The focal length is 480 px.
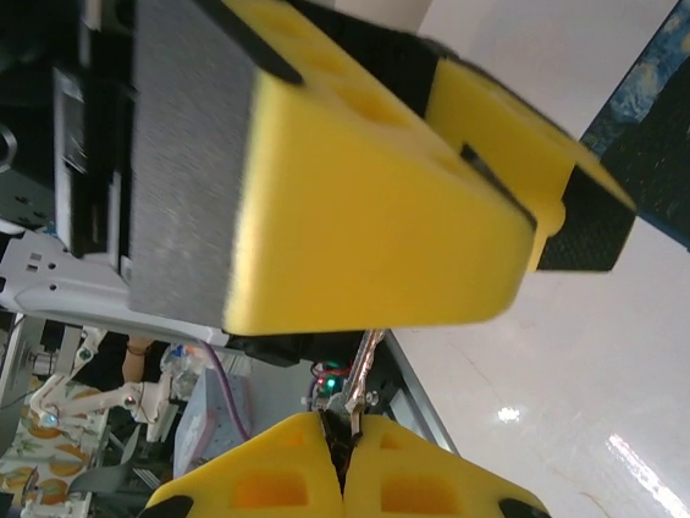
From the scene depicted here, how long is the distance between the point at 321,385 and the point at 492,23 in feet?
1.349

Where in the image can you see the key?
(362, 358)

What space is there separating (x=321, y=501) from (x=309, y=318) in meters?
0.024

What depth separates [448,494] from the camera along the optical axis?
6.8 cm

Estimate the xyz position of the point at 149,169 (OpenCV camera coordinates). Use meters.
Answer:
(-0.031, -0.014, 0.075)

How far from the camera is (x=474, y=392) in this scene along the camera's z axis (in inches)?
14.09

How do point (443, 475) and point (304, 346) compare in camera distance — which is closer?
point (443, 475)

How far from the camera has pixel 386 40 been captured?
13.1 centimetres

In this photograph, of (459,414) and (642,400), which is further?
(459,414)

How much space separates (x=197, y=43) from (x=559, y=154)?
0.076 meters

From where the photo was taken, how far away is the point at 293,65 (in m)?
0.061

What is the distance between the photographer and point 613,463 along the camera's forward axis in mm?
254

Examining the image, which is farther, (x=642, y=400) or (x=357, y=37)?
(x=642, y=400)

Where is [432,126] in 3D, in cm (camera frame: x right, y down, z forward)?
(2.3, -3.4, 12.6)

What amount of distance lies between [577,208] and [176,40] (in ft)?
0.267

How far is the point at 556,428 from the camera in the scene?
0.290 meters

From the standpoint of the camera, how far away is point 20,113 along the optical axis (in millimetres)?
169

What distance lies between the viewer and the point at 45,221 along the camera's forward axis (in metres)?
0.214
